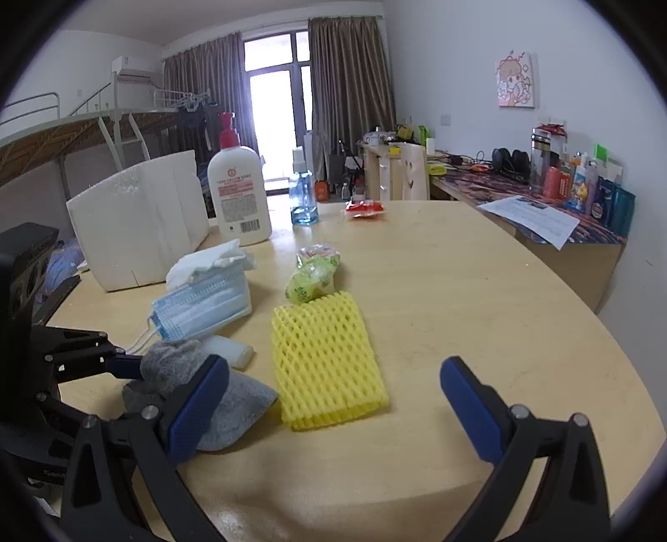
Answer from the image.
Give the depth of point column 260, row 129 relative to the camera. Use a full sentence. The depth of point column 260, row 129 is 311.2 centimetres.
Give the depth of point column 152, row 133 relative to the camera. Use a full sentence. The depth of point column 152, row 133 is 251.7 centimetres.
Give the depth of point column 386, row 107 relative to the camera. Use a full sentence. The depth of point column 386, row 107 is 277.8 centimetres.
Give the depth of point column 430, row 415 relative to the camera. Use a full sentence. The depth of point column 430, row 415 is 13.6 centimetres.
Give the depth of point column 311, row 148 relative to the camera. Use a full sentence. The depth of point column 311, row 148 is 321.2 centimetres.
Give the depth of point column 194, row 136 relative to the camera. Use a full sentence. The depth of point column 194, row 136 is 288.9 centimetres.
